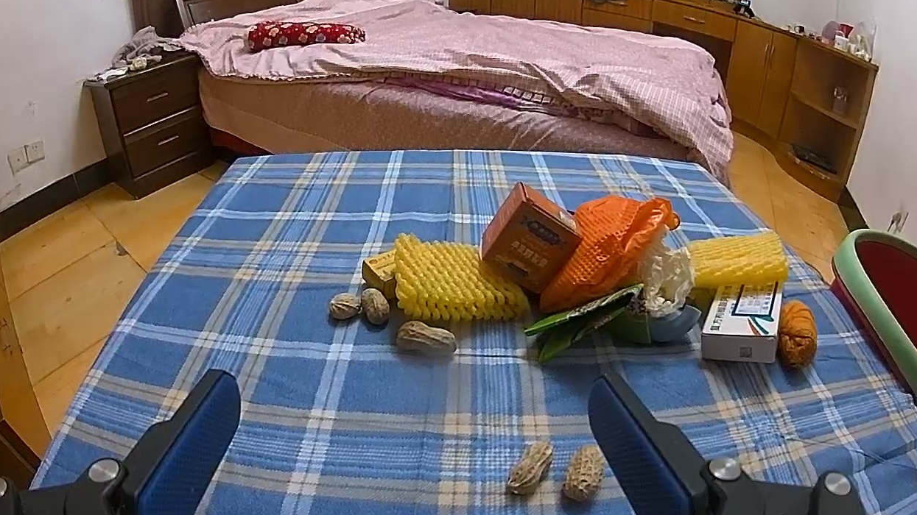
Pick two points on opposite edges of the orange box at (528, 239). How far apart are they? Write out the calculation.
True span: about 5.3 cm
Endpoints: (503, 273), (555, 204)
Apparent span = sqrt((555 - 503)^2 + (273 - 204)^2) = 86 px
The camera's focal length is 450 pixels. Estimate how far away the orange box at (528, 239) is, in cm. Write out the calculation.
Distance = focal length * true span / apparent span = 450 * 5.3 / 86 = 27.7 cm
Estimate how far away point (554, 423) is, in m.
0.21
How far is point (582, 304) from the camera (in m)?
0.24
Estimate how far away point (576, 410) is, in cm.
21.1
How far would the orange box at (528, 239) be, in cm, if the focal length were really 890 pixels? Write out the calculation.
Distance = focal length * true span / apparent span = 890 * 5.3 / 86 = 54.8 cm
